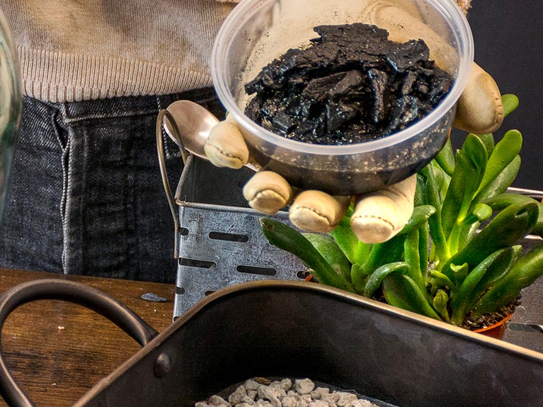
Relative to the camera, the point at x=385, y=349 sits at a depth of sixty-eight centimetres.
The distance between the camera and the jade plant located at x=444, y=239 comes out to seventy-three centimetres.
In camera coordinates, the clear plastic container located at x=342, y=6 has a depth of seventy-three centimetres.
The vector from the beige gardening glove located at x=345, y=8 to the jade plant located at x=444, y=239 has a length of twelve centimetres.
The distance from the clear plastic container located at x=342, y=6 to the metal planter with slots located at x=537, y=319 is eighteen centimetres.
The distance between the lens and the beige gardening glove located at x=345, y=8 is seventy-three centimetres.
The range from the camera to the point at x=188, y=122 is seventy-two centimetres.
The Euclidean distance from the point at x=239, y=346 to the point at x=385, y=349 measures six centimetres.
